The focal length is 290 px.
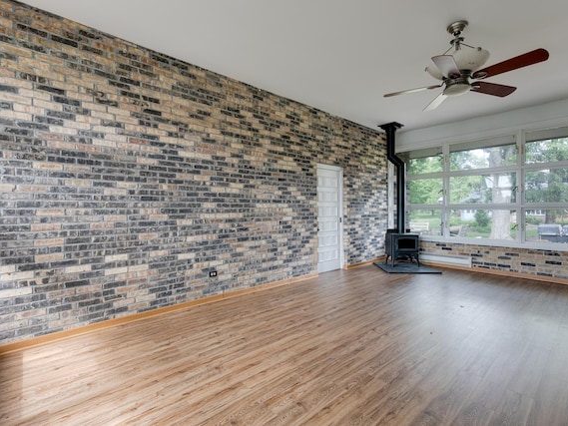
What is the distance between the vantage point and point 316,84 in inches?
168

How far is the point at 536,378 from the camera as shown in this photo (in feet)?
6.93

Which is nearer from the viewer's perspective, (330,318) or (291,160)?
(330,318)

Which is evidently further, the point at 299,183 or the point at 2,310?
the point at 299,183

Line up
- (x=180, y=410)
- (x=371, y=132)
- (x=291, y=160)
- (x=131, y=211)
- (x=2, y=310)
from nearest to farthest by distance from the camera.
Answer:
(x=180, y=410)
(x=2, y=310)
(x=131, y=211)
(x=291, y=160)
(x=371, y=132)

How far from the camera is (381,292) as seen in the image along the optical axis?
4.32 m

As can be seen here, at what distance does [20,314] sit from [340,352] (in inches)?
114

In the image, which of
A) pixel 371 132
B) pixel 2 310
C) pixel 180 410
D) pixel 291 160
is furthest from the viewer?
pixel 371 132

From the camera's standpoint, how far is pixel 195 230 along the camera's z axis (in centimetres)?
374

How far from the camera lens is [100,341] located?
278 centimetres

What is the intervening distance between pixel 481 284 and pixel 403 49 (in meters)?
3.91

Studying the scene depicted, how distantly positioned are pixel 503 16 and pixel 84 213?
4470mm

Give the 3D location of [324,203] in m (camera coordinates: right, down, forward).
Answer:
(0.80, -0.20, 5.67)

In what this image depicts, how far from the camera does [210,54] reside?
3.45 meters

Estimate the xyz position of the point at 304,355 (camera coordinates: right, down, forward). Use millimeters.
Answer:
(180, 1228, 2489)

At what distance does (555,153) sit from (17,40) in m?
7.48

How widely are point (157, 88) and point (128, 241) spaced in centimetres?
182

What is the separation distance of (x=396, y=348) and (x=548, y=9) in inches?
132

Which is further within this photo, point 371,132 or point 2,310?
point 371,132

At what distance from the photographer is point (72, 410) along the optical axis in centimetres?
184

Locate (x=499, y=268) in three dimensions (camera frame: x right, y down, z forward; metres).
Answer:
(4.14, 1.07, 5.52)

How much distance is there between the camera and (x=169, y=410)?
5.98 ft

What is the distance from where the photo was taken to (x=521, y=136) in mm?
5264
